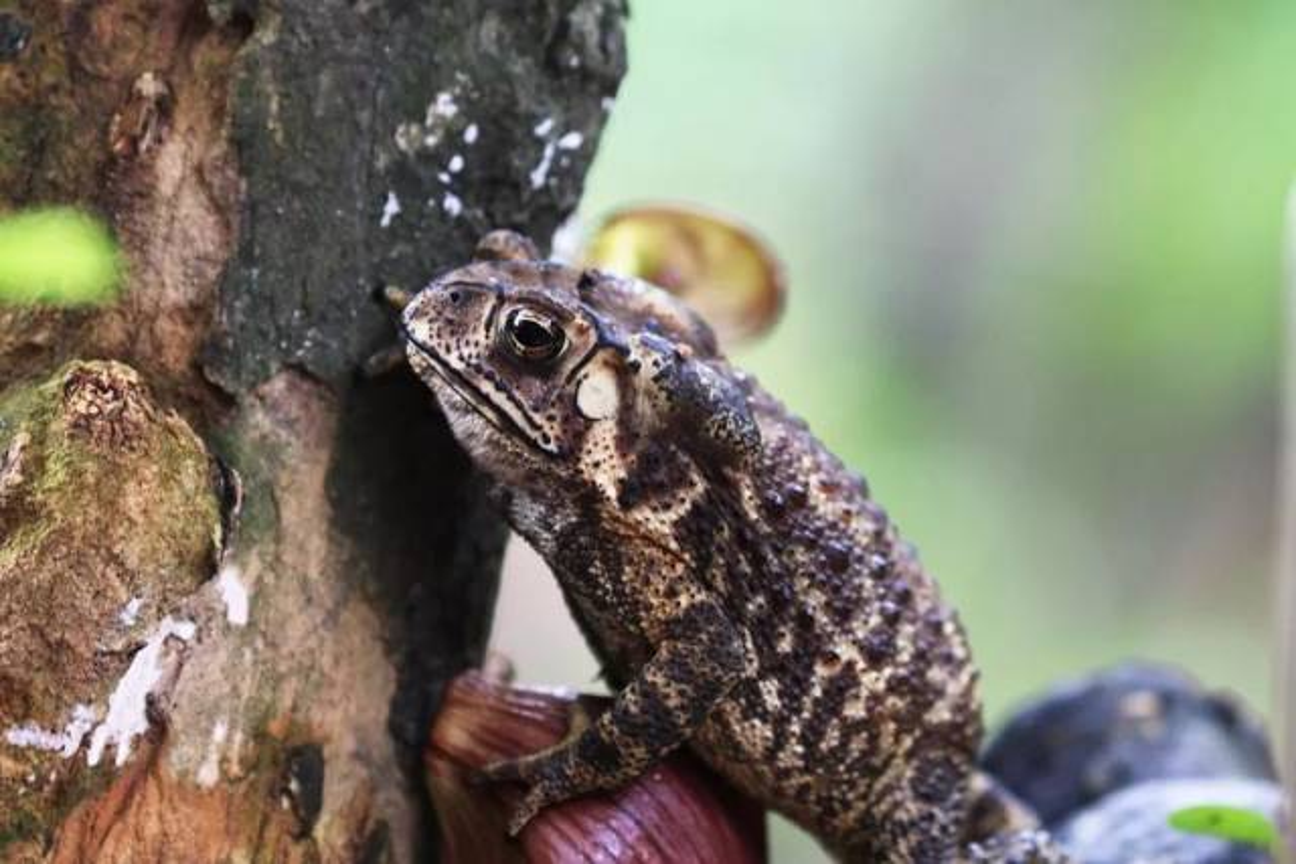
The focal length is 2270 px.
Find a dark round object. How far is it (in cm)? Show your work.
Location: (1122, 739)
Edges: (983, 757), (1258, 723)
Span in pixels = sqrt((1258 - 983)^2 + (757 - 723)^2) = 277 px
True span: about 4.6 cm
Depth = focal length * true span / span in pixels = 2270 * 4.6 / 277 = 37.7 cm
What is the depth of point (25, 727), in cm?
22.9
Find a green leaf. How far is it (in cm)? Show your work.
Location: (1228, 824)
Edges: (1171, 814), (1276, 832)
Span in pixels = sqrt((1276 - 1171)^2 + (832 - 814)^2) = 107 px
True span: about 1.4 cm
Depth = focal length * true span / span in pixels = 2270 * 1.4 / 107 = 29.7 cm
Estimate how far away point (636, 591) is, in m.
0.26
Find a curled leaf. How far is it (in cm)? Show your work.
Location: (695, 264)
Edges: (604, 221), (782, 304)
Span in pixels = sqrt((782 - 604)^2 + (304 - 221)^2) = 196 px
True span: about 2.6 cm
Depth = focal length * true span / span in pixels = 2270 * 2.6 / 196 = 30.1 cm
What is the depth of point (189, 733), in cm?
24.1
